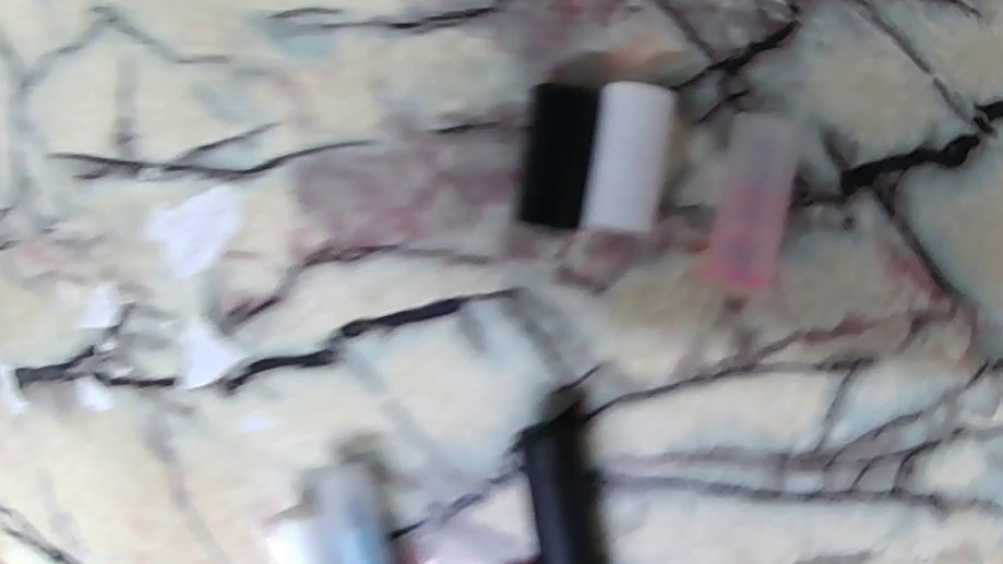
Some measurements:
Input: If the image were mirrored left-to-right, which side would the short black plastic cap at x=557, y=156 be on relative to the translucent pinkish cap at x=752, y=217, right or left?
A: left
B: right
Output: B: right
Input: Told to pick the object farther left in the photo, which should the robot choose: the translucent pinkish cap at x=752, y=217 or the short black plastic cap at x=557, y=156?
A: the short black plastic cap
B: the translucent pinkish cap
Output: A: the short black plastic cap
